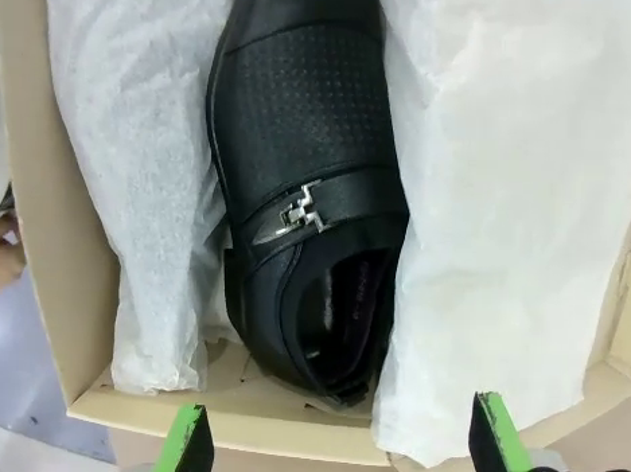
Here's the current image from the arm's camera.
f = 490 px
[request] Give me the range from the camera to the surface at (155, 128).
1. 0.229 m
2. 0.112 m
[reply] 1. 0.229 m
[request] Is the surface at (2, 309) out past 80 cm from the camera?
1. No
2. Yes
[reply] 2. Yes
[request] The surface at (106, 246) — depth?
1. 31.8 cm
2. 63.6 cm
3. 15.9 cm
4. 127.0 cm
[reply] 1. 31.8 cm
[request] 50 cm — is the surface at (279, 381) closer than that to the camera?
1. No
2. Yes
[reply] 2. Yes
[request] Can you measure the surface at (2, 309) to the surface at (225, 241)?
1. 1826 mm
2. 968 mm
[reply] 1. 1826 mm
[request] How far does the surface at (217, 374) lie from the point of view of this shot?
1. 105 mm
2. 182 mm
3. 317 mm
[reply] 3. 317 mm
